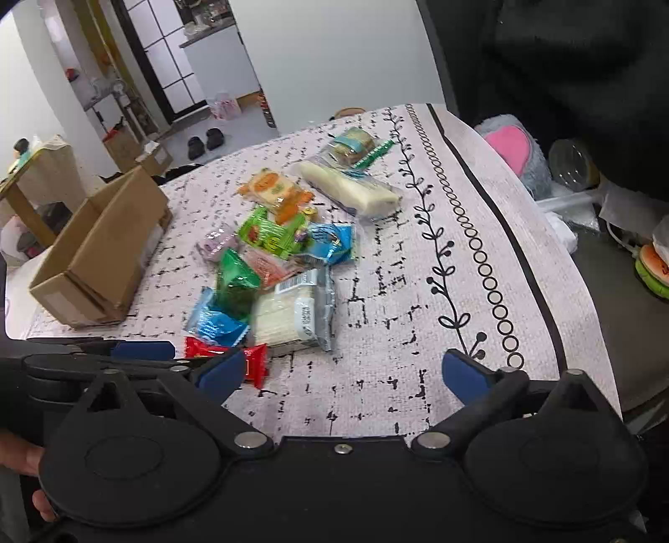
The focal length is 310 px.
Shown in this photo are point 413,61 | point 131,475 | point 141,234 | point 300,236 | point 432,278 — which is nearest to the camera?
point 131,475

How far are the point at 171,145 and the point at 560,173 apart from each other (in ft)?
8.871

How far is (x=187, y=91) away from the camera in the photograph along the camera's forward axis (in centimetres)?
248.5

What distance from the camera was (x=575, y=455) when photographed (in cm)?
4.1

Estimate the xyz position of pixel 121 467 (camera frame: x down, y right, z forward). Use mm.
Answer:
(35, -41, 38)

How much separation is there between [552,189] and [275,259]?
29.2 centimetres

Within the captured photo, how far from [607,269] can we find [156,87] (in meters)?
3.605

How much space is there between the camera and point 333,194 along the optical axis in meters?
0.292

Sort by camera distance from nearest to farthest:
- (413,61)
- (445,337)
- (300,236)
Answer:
(445,337)
(300,236)
(413,61)

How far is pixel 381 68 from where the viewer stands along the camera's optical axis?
1.141 meters

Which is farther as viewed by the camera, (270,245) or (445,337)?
(270,245)

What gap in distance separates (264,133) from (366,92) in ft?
2.423

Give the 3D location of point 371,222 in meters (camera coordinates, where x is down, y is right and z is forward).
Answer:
(-0.048, 0.026, 0.283)

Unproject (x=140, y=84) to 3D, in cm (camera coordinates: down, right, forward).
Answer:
(-194.7, -207.0, 224.5)

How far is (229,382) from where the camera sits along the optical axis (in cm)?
11.3

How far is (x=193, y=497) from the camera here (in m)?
0.036

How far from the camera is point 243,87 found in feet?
7.048

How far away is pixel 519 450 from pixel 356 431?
0.458 ft

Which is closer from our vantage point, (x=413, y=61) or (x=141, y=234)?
(x=141, y=234)

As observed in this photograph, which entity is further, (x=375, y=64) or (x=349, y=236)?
(x=375, y=64)

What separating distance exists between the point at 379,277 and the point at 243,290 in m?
0.111

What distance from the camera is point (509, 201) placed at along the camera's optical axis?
22.8cm

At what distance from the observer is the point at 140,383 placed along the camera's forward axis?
0.251ft
